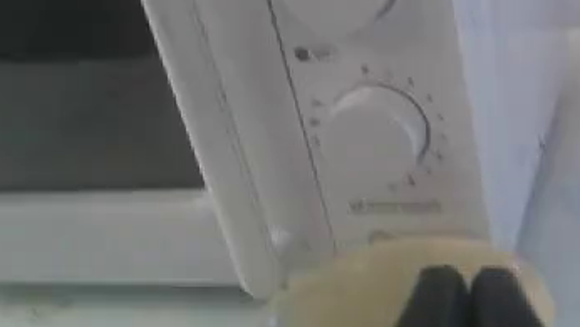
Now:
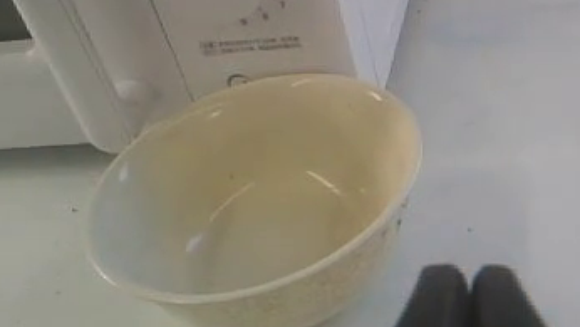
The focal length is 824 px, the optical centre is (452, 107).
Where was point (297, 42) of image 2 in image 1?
[438, 206]
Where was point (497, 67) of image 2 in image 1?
out of view
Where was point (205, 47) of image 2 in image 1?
[354, 207]
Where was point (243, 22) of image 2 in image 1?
[392, 187]
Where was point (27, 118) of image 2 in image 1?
[189, 258]
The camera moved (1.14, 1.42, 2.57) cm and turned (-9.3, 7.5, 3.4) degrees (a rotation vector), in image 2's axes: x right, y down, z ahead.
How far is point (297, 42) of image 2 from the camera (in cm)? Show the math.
Match in image 1: (438, 206)
Lens distortion: small
With the camera's turn undone = (438, 206) rotated by (9.3, -7.5, -3.4) degrees = (331, 76)
Disparity in x = 331 - 297 = 34 px
Pixels from centre = 331 - 452 = -121 px
Depth = (focal length · move right - pixels from centre · move ahead) / disparity = (824 · 1.14 - (-121) · 2.57) / 34 = (939.36 - (-310.97)) / 34 = 1250.33 / 34 = 36.8 cm
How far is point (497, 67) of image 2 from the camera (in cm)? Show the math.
Match in image 1: out of view, so can't triangulate
Depth by eye ≈ 44.8 cm
